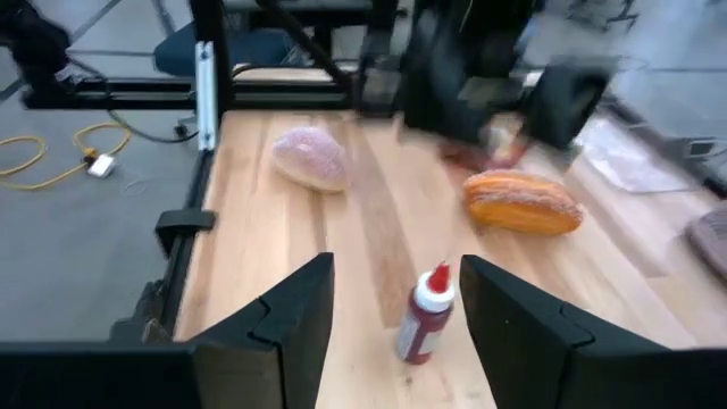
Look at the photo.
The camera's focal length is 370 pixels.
1. To bring the small sauce bottle at x=433, y=293 into line with the stationary gripper, toward which side of the picture should it be moved?
left
2. Starting from the white label at x=410, y=324, which way in the image do you go to reach the golden bread roll at x=516, y=200: up or down?
up
3. If the robot's other arm moved the golden bread roll at x=516, y=200 into line with this gripper, toward which side of the image would it move it?
left
